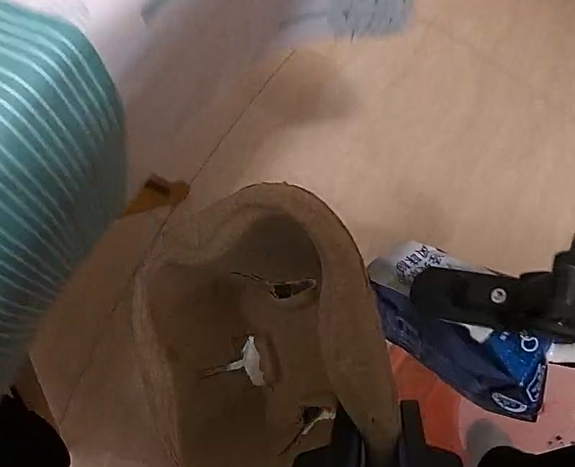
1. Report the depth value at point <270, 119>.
990 mm
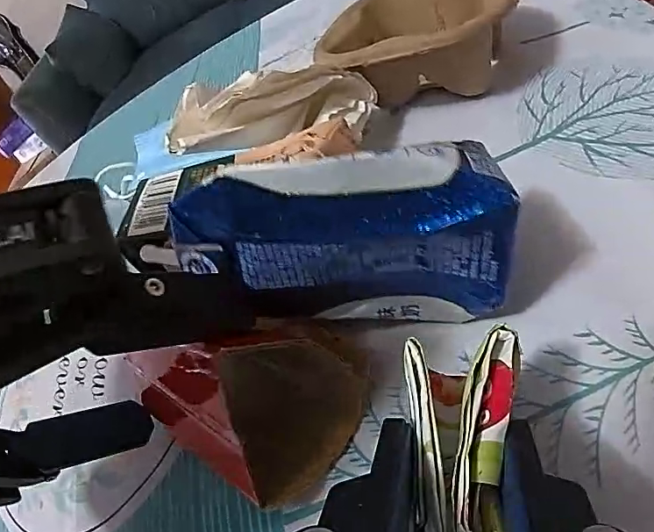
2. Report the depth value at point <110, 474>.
235 mm
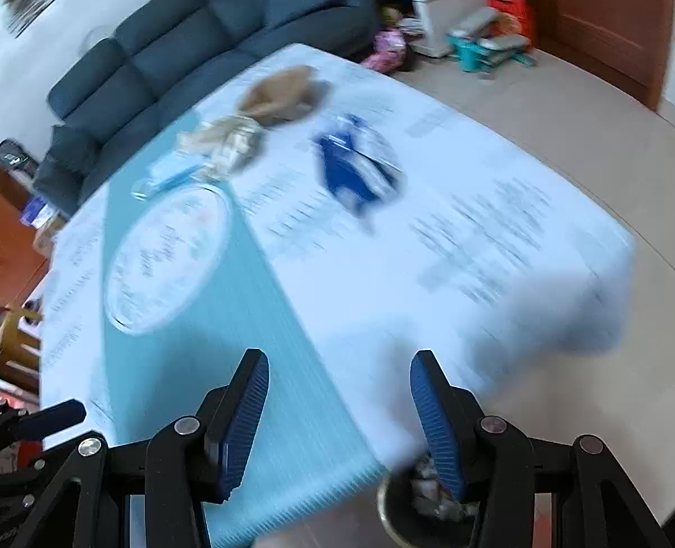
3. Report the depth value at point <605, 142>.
1065 mm
